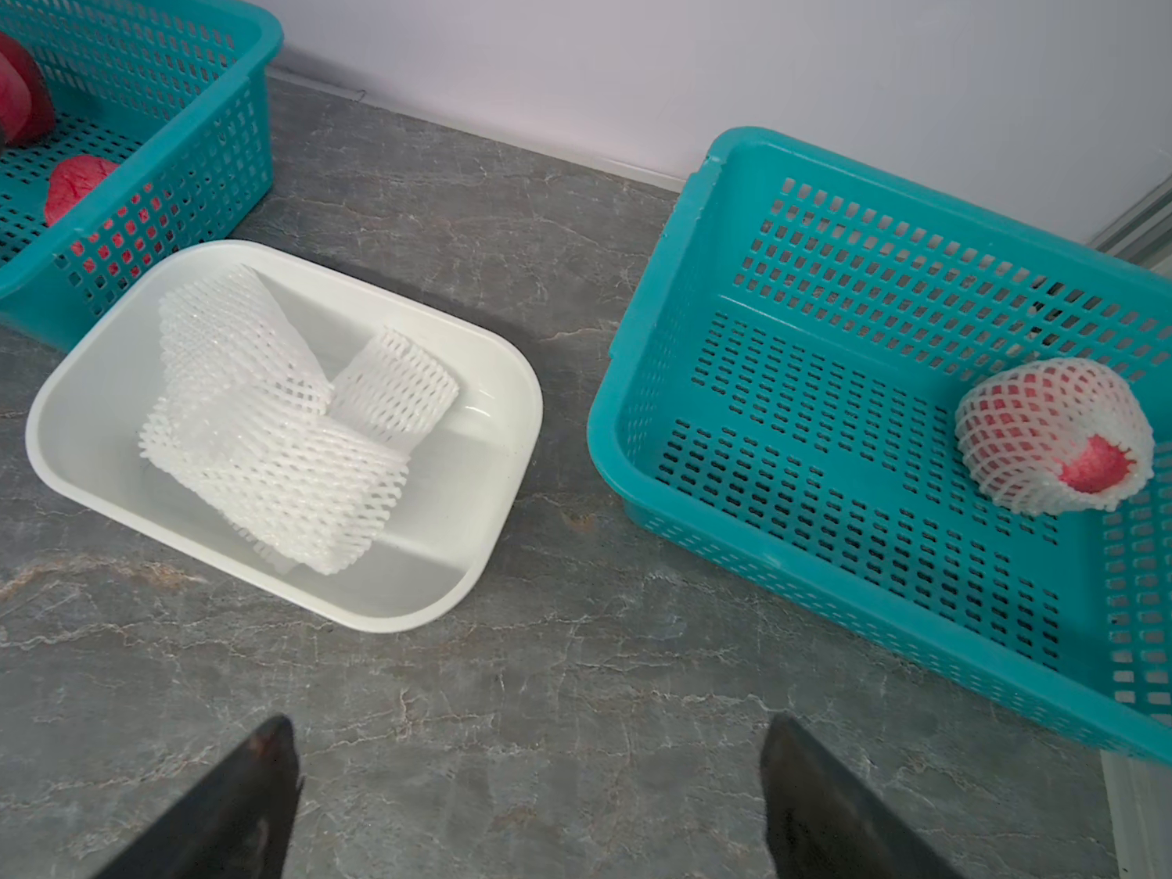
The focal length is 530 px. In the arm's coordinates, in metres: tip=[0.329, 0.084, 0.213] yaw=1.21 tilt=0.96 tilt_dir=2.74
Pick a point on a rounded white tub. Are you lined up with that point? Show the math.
Rounded white tub: pixel (40, 434)
Going straight down, the gripper lands at: (500, 755)
Gap right in the image ≈ -0.233 m
Gap up in the image ≈ 0.128 m
Image right, in the arm's axes = (cos(yaw), sin(yaw)) = (cos(1.21), sin(1.21)) = (0.353, 0.936)
Image up, in the arm's axes = (-sin(yaw), cos(yaw)) = (-0.936, 0.353)
Move = gap right × image right + gap up × image up = -0.233 × (0.353, 0.936) + 0.128 × (-0.936, 0.353) = (-0.202, -0.173) m
Goal = tip + move = (0.329, 0.084) + (-0.202, -0.173) = (0.127, -0.089) m
Length of the move = √((-0.202)² + (-0.173)²) = 0.266 m
Lined up (within 0.02 m)? 0.266 ≥ 0.02, so no
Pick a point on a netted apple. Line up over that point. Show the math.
Netted apple: pixel (1044, 434)
Going straight down, the gripper lands at: (500, 755)
Gap right in the image ≈ 0.303 m
Gap up in the image ≈ 0.153 m
Image right, in the arm's axes = (cos(yaw), sin(yaw)) = (cos(1.21), sin(1.21)) = (0.353, 0.936)
Image up, in the arm's axes = (-sin(yaw), cos(yaw)) = (-0.936, 0.353)
Move = gap right × image right + gap up × image up = 0.303 × (0.353, 0.936) + 0.153 × (-0.936, 0.353) = (-0.036, 0.338) m
Goal = tip + move = (0.329, 0.084) + (-0.036, 0.338) = (0.293, 0.422) m
Length of the move = √((-0.036)² + 0.338²) = 0.340 m
Lined up before moving (within 0.02 m)? 0.340 ≥ 0.02, so no
